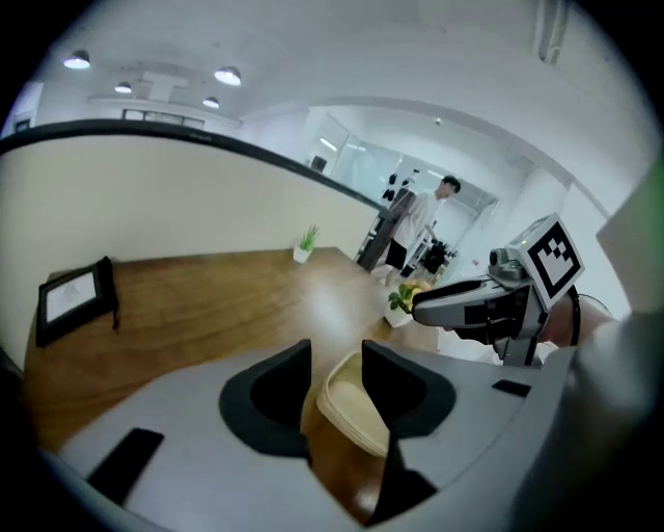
Question: Compute the depth of pixel (x=327, y=136) in camera coordinates. Use meters.
Answer: I'd say 2.91m.

Question: How far from the camera would you say pixel (x=319, y=395) is? Use meters.
Answer: Maybe 0.19m.

Question: Which is farther out, pixel (x=461, y=166) or pixel (x=369, y=256)?
Answer: Looks like pixel (x=461, y=166).

Question: Does the camera see pixel (x=333, y=185) at a greater distance than pixel (x=219, y=210)? Write 1 for yes and 0 for no.
Answer: 1

Question: Measure the straight-line distance from pixel (x=333, y=185) to pixel (x=327, y=136). Use meters.
Answer: My estimate is 3.48m.

